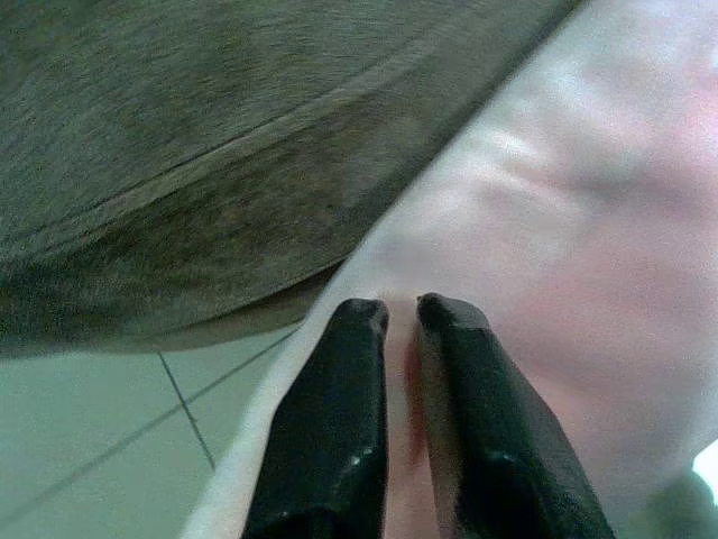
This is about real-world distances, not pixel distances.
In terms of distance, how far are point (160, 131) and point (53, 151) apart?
24 mm

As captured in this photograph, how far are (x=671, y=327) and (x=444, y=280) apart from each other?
0.051 m

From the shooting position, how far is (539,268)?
0.113 meters

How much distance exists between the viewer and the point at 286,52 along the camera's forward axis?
10.6 cm

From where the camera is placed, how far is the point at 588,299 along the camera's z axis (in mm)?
107

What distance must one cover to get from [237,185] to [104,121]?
0.116ft

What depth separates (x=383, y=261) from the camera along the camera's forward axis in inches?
4.77

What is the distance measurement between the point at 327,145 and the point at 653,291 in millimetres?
90

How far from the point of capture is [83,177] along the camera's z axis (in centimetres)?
11.1

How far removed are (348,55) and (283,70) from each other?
0.017 m

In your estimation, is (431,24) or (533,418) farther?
(431,24)

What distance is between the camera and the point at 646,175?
4.64 inches

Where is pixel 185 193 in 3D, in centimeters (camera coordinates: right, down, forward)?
(-4.8, -2.1, 12.3)

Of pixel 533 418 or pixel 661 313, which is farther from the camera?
pixel 661 313

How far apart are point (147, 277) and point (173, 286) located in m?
0.013

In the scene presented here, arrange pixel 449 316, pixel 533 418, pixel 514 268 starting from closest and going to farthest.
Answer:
pixel 533 418 < pixel 449 316 < pixel 514 268

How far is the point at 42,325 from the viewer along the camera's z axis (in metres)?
0.156

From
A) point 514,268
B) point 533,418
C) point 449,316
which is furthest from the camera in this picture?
point 514,268

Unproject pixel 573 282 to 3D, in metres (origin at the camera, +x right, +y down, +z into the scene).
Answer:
(0.051, 0.003, 0.110)

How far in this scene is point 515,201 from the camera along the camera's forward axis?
12.0 cm

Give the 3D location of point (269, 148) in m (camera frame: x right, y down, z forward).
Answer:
(-0.025, -0.032, 0.121)

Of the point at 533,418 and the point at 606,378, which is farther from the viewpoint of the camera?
the point at 606,378

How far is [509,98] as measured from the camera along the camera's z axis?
0.448ft
